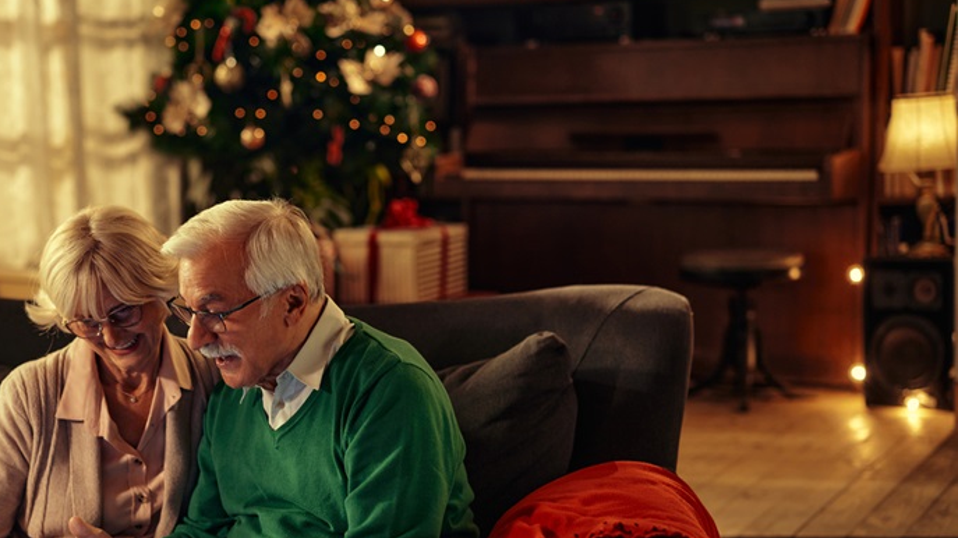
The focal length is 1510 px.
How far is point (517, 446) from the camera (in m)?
2.363
